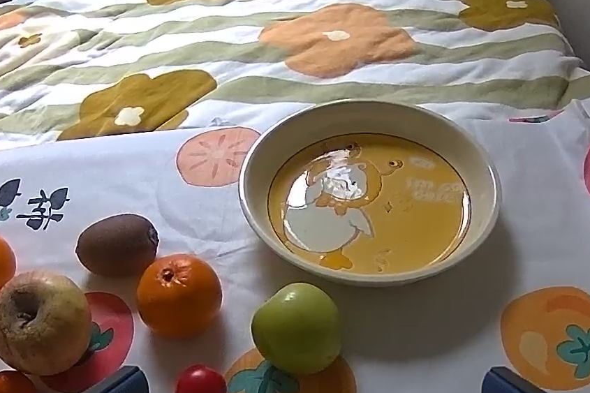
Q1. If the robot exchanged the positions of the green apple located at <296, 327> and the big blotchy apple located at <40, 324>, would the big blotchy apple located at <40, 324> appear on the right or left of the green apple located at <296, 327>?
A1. Right.

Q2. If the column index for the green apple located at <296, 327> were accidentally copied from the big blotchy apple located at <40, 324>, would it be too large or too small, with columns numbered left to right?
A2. Too small.

